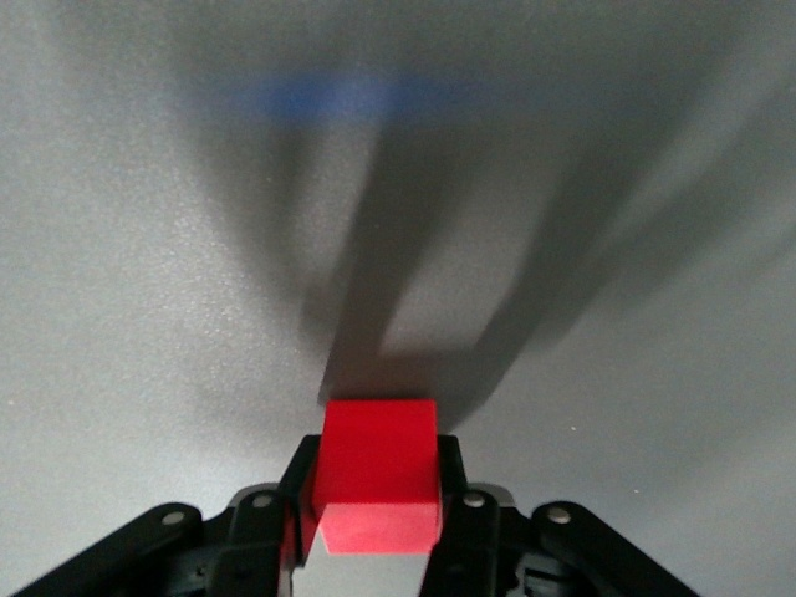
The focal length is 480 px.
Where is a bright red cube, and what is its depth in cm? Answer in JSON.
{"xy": [378, 474], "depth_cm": 13.2}
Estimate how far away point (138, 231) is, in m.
0.114
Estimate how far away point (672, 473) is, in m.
0.200
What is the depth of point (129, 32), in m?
0.087
